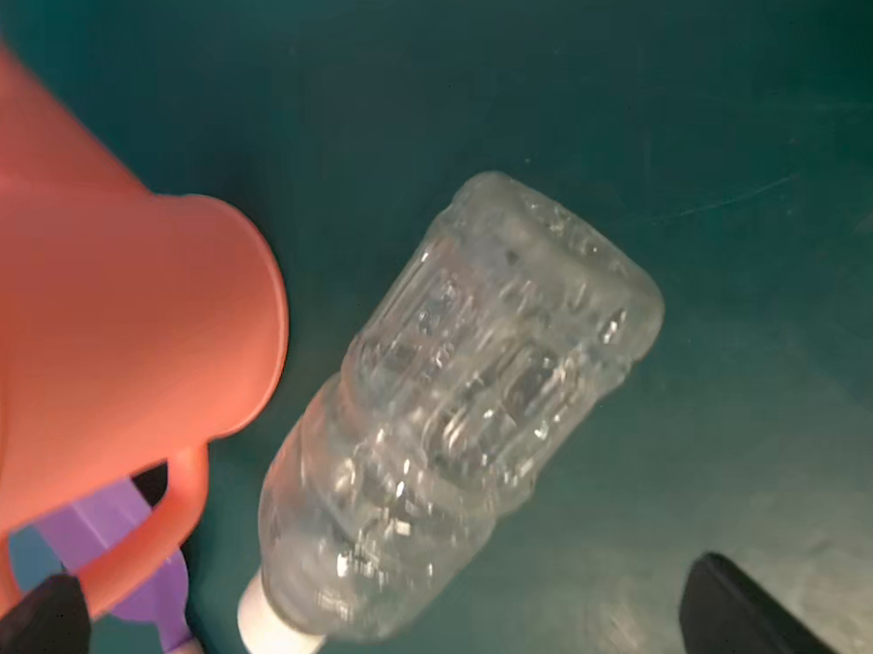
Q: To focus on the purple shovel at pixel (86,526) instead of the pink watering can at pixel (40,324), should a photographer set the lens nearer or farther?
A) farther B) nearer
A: A) farther
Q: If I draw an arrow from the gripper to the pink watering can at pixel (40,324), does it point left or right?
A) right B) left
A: B) left
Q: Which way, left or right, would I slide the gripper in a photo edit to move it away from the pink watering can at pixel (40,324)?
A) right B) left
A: A) right
